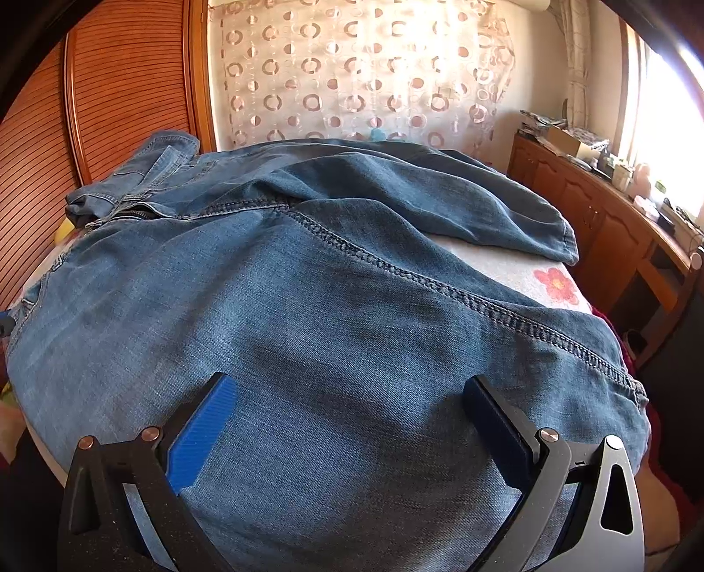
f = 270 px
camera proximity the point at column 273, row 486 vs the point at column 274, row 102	the point at column 273, row 486
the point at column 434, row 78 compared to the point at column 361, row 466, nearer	the point at column 361, row 466
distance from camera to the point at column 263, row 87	161.3 centimeters
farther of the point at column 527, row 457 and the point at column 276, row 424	the point at column 276, row 424
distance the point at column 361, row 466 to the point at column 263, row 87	240.5 centimeters
